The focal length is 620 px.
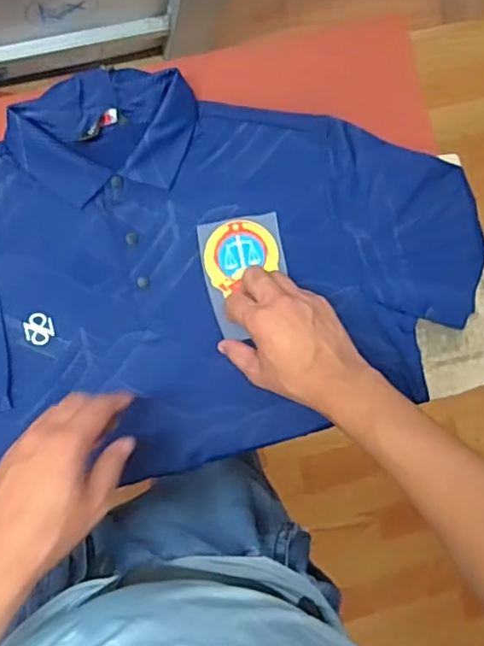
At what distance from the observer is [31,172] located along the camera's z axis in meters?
0.58

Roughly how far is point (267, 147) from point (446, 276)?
0.23 meters

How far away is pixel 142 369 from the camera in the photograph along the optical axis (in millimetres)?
620

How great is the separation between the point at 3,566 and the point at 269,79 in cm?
52.1

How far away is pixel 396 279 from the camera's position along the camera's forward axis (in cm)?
65.0

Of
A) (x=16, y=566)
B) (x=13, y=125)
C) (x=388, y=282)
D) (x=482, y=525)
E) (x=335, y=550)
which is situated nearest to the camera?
(x=16, y=566)

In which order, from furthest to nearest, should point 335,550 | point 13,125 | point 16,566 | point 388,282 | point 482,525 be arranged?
point 335,550 > point 388,282 > point 13,125 > point 482,525 > point 16,566

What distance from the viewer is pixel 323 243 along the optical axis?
2.100ft

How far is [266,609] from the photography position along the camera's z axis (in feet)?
1.33

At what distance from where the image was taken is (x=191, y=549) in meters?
0.52

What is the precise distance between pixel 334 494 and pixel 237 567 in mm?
1035

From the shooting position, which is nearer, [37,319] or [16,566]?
[16,566]

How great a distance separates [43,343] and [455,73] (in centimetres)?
134.2

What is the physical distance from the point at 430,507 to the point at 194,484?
30.2 cm

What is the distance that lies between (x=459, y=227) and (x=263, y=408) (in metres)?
0.28

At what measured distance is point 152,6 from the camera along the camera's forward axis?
114.3 centimetres

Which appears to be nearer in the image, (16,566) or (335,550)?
(16,566)

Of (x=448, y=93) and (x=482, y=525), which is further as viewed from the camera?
(x=448, y=93)

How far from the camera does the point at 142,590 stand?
409 millimetres

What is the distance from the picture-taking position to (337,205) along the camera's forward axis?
641 mm

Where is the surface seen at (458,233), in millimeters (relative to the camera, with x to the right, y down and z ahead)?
(225, -94, 660)

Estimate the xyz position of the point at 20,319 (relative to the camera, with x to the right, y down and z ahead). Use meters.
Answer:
(-0.220, -0.004, 0.593)

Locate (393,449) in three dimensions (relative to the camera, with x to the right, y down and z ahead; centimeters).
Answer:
(11.3, 9.4, 47.7)
